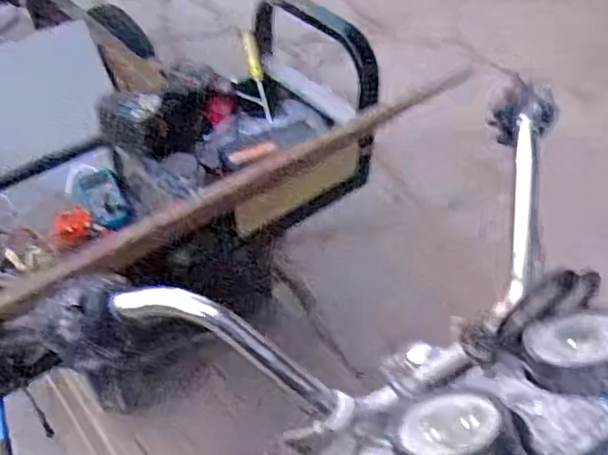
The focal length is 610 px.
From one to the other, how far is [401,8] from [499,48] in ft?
1.412

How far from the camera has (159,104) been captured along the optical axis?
1053 millimetres

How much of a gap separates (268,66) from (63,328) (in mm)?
896

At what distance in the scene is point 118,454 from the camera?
115.9 cm

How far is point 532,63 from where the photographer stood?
228.9 centimetres

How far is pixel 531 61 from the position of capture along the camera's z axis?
2290 millimetres

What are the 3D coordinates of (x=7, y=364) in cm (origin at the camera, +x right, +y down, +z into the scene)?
(-41.9, 19.4, 86.2)

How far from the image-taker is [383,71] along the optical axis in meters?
2.668

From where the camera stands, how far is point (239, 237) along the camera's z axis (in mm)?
1032

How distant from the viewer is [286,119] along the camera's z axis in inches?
48.98

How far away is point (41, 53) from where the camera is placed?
2228 mm

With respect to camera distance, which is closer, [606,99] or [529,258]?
[529,258]

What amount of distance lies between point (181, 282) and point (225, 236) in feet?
0.343

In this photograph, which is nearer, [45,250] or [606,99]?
[45,250]

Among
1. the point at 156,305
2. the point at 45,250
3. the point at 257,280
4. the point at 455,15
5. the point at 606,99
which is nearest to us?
the point at 156,305

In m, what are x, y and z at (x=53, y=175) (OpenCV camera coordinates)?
(-0.501, -0.105, 1.218)

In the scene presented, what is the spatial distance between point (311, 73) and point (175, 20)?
712 millimetres

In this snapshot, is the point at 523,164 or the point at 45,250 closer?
the point at 523,164

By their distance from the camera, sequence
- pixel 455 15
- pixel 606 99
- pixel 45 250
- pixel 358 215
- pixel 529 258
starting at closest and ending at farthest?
pixel 529 258 → pixel 45 250 → pixel 358 215 → pixel 606 99 → pixel 455 15

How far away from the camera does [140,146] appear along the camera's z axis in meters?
1.054

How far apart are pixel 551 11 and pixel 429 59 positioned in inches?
20.17

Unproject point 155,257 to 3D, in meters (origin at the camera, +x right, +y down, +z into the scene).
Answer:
(-0.234, 0.046, 0.956)

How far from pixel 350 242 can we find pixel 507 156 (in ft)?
1.708
